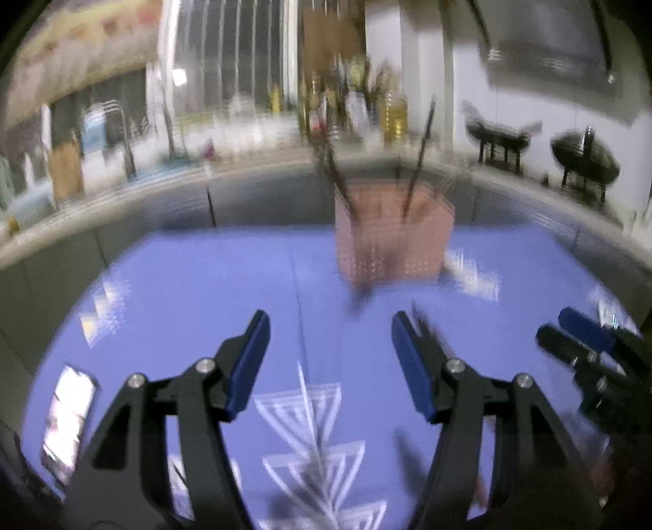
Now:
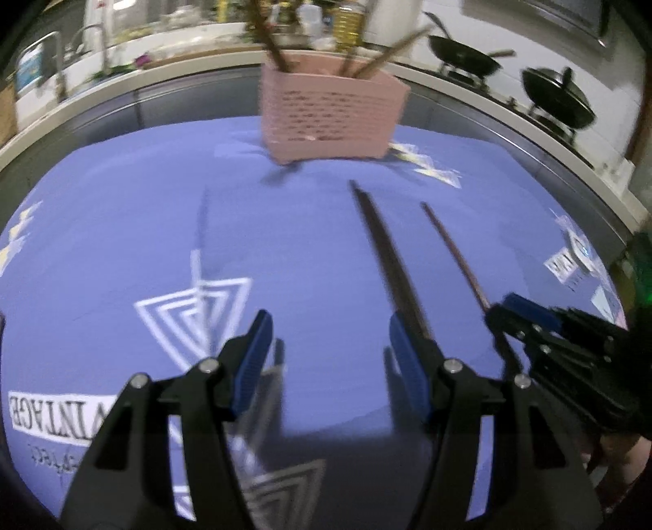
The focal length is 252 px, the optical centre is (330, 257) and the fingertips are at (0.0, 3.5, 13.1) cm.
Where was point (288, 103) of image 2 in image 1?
[361, 249]
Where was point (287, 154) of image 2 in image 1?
[360, 285]
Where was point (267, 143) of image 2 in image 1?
[343, 273]
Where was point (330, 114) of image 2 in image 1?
[394, 253]
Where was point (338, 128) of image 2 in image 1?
[400, 263]
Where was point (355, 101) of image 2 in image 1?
[413, 240]
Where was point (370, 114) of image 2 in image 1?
[425, 248]
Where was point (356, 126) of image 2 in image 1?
[414, 259]
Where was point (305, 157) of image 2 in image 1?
[374, 285]
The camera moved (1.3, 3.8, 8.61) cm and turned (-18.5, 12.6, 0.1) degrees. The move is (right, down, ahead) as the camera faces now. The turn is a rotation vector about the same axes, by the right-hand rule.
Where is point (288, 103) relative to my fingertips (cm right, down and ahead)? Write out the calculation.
In image 1: (361, 249)
Lens distortion: too large to triangulate
Estimated depth ≈ 20.9 cm
Right of the camera ≈ -4.0 cm
Down from the camera ≈ -15.0 cm
Offset = (right, down, depth) − fingertips = (-4.0, -15.0, 20.9) − (0.0, 3.5, 13.1) = (-4.0, -18.5, 7.8) cm
Between the fingers? no
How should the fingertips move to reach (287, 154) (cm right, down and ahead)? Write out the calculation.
In image 1: (360, 285)
Lens distortion: too large to triangulate
Estimated depth ≈ 25.5 cm
Right of the camera ≈ -4.7 cm
Down from the camera ≈ -11.2 cm
Offset = (right, down, depth) − fingertips = (-4.7, -11.2, 25.5) − (0.0, 3.5, 13.1) = (-4.7, -14.7, 12.4) cm
Between the fingers? no
